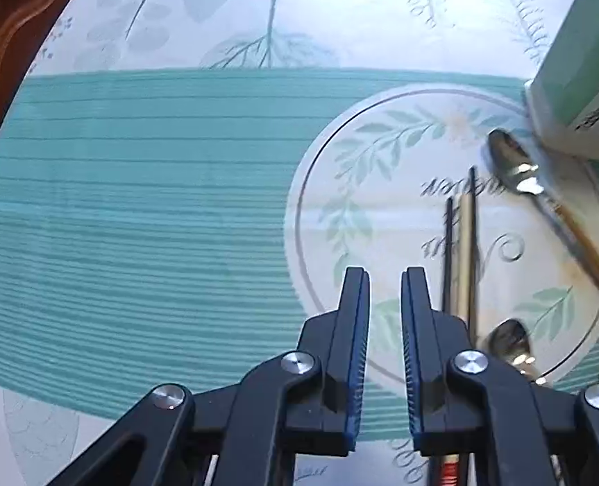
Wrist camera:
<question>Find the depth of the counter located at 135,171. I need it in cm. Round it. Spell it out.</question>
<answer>twenty-eight centimetres</answer>
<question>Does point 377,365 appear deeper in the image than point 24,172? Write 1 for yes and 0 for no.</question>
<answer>0</answer>
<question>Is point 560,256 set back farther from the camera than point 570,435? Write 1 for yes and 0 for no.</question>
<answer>1</answer>
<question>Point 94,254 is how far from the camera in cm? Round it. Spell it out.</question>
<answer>twenty-six centimetres</answer>
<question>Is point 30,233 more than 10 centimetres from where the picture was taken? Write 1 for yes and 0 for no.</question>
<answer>1</answer>
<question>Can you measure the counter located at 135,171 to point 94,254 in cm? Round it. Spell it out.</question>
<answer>six centimetres</answer>
